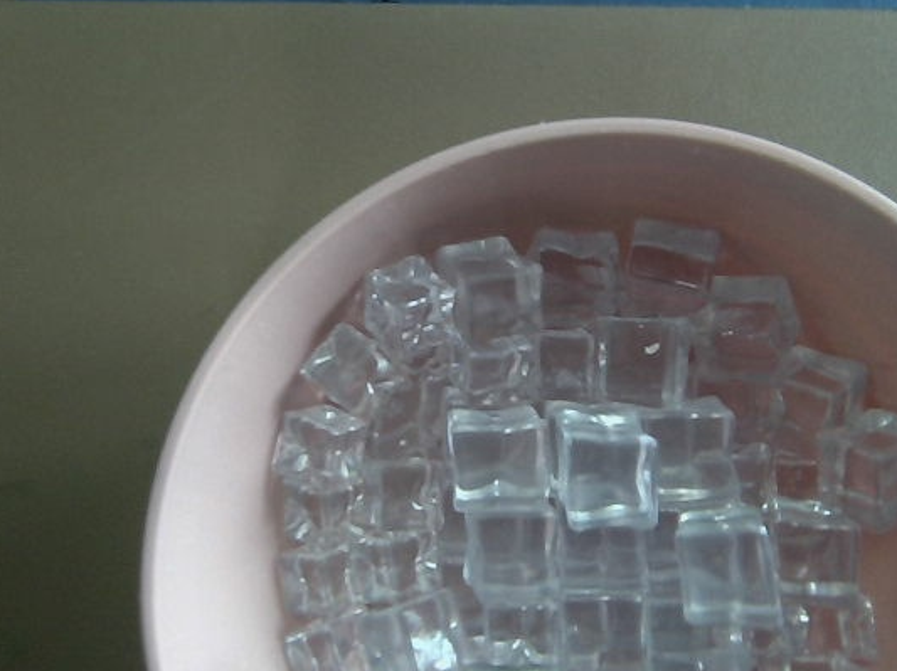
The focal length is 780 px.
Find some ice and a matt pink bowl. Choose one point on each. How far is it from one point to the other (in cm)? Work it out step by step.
Ice: pixel (881, 463), depth ≈ 20.1 cm
Matt pink bowl: pixel (889, 300), depth ≈ 18.3 cm
Difference across the image ≈ 4.3 cm
Depth difference = 20.1 − 18.3 = 1.8 cm
Straight-line distance = √(difference across the image² + depth difference²) = √(4.3² + 1.8²) = 4.7 cm
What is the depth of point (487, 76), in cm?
26.4
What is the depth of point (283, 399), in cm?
21.0
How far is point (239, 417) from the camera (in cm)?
18.9
